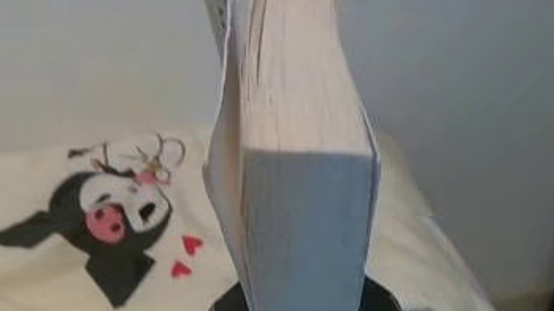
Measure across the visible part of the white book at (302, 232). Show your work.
True span ≈ 1.8 cm
Edges: (228, 240), (370, 226)
Span in the image = √((370 − 228)² + (240 − 226)²) = 143 px
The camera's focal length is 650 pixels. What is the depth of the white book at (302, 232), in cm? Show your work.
Distance = focal length × true span / span in the image = 650 × 1.8 / 143 = 8.2 cm
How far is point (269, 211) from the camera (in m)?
0.077
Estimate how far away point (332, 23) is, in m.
0.111
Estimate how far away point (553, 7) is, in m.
0.885
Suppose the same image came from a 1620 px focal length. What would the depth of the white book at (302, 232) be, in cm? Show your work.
Distance = focal length × true span / span in the image = 1620 × 1.8 / 143 = 20.4 cm
